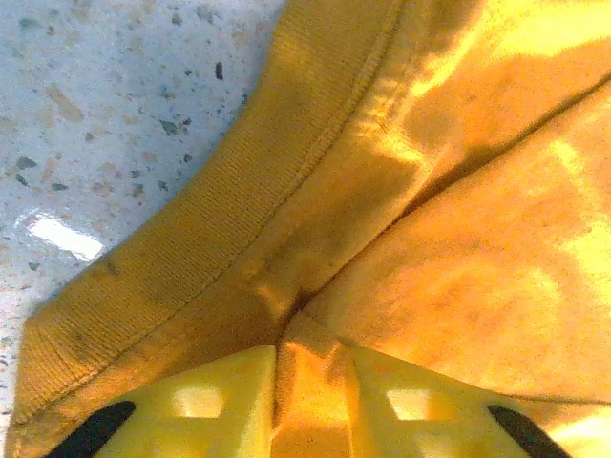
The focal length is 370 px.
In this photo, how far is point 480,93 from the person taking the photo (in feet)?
0.30

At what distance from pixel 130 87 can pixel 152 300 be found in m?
0.05

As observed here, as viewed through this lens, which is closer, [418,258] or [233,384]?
[233,384]

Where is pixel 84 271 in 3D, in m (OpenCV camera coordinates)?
(-0.051, 0.010, 0.086)

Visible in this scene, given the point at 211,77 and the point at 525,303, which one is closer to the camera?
the point at 211,77

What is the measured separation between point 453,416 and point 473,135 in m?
0.07

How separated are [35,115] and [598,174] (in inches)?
5.49

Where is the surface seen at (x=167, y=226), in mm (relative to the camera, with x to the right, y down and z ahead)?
(-32, 0, 85)

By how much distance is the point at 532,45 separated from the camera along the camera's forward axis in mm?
88

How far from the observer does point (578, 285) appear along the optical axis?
120mm

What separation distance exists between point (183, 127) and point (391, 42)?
48mm

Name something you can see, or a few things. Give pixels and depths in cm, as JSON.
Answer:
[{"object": "ribbed collar", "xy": [191, 258], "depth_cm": 8.6}, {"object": "t-shirt", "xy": [458, 239], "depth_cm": 10.1}]

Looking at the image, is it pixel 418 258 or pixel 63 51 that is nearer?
pixel 63 51

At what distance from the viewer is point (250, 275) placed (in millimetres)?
90

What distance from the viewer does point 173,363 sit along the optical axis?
0.301 feet

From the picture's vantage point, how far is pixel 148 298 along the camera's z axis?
3.43 inches

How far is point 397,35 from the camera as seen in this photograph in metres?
0.08

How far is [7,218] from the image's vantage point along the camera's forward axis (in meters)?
0.08
